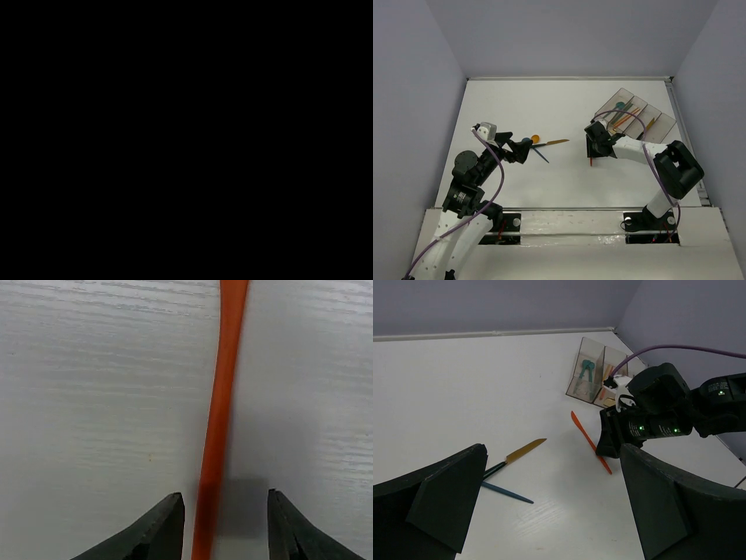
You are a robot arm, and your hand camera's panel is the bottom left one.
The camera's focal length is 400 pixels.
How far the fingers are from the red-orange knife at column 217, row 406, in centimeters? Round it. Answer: 4 cm
